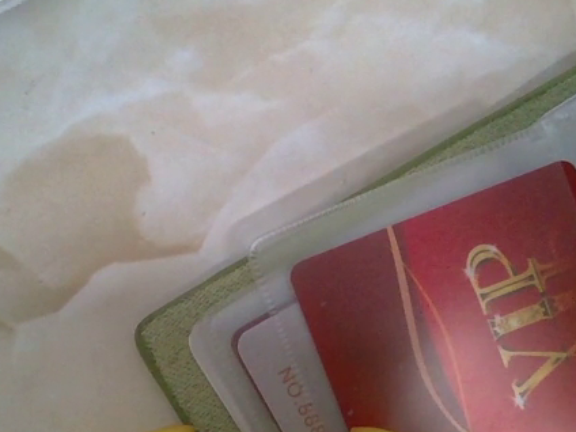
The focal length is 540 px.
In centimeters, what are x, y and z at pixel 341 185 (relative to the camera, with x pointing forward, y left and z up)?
(10.4, -1.0, 0.6)

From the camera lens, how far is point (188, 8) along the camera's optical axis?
10.2cm

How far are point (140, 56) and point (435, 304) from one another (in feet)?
0.228

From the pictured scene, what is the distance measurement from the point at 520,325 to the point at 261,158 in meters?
0.056

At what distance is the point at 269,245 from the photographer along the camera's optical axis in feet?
0.326

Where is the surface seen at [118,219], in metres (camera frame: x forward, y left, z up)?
(0.094, 0.030, -0.001)

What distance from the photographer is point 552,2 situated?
119 millimetres

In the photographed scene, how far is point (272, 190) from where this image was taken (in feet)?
0.331

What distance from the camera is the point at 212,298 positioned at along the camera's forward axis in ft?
0.315

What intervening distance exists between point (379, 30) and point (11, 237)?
79 millimetres

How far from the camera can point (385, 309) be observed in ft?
0.310

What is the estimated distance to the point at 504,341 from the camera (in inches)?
3.78

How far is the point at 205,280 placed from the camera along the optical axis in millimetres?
96

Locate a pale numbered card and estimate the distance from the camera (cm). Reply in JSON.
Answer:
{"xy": [299, 397], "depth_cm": 9.7}

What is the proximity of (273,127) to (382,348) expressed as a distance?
4.5 centimetres
